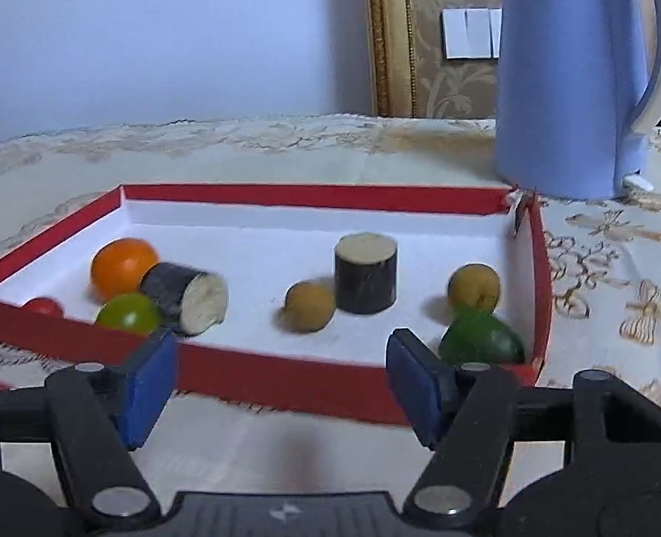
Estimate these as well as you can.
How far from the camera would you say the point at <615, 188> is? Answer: I'd say 41.6 centimeters.
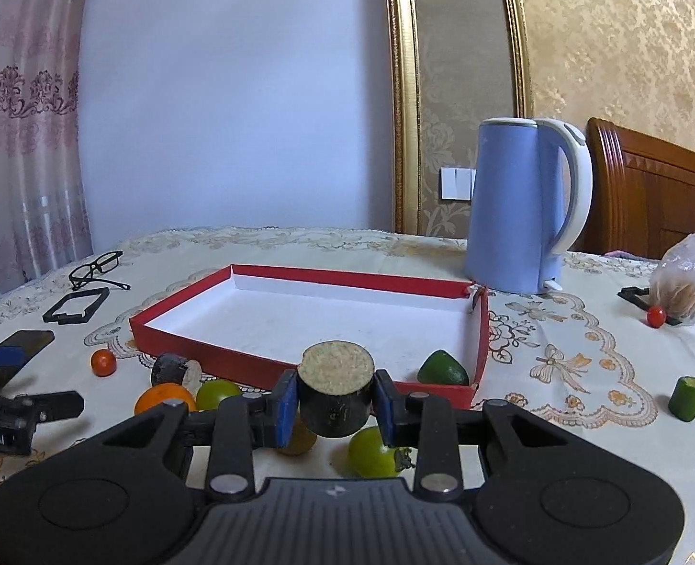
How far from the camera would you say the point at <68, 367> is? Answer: I'd say 27.8 centimeters.
